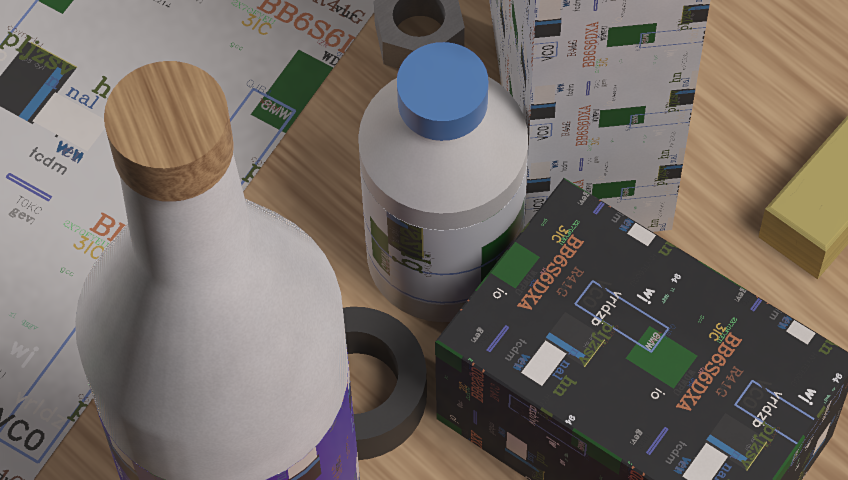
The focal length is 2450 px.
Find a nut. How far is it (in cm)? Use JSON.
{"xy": [406, 9], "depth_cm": 95.3}
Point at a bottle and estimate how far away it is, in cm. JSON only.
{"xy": [440, 180], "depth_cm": 81.6}
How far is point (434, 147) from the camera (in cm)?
81.0
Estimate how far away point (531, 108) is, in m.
0.823
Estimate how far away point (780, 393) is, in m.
0.810
